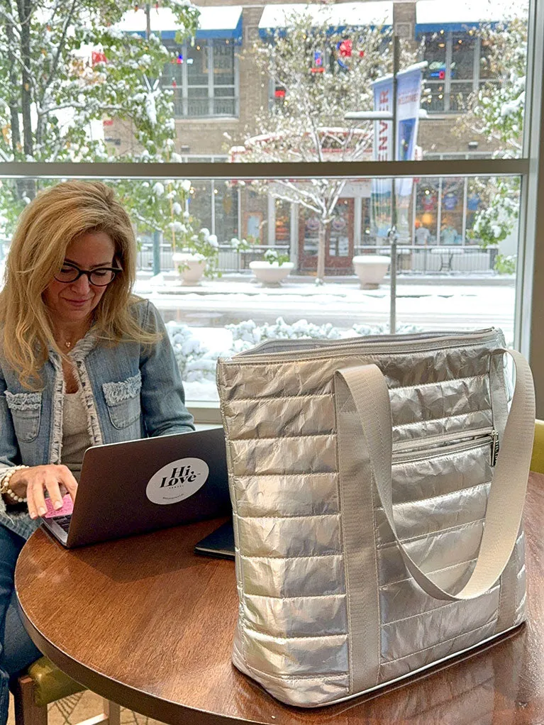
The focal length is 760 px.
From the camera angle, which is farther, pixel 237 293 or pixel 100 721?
pixel 237 293

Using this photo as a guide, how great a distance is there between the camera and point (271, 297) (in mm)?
3018

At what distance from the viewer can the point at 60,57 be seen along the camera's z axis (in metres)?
2.92

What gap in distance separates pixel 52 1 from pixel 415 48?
138 centimetres

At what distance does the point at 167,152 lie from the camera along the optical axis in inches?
115

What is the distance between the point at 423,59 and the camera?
2.81 m

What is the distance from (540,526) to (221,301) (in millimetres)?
1981

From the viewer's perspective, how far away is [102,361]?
1710mm

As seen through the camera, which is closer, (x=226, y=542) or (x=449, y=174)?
(x=226, y=542)

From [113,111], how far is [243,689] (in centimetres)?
259

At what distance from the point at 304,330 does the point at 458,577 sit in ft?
7.31

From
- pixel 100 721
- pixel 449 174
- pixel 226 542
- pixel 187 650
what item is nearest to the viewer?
pixel 187 650

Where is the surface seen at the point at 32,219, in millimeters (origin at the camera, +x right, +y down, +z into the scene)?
(-521, -312, 1658)

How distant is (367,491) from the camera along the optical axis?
0.74 m

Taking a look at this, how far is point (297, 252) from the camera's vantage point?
2.98m

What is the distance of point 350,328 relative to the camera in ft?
9.86

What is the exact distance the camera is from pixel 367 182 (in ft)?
9.46

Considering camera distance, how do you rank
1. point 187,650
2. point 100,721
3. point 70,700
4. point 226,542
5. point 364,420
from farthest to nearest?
point 70,700 > point 100,721 > point 226,542 > point 187,650 > point 364,420

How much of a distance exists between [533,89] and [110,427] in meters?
2.00

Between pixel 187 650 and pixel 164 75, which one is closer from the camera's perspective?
pixel 187 650

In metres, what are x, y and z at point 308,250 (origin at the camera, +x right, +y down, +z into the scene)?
(0.14, -0.44, 2.97)

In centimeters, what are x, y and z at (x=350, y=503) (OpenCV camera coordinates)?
(8, 14, 74)

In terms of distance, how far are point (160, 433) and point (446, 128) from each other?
1.72 m
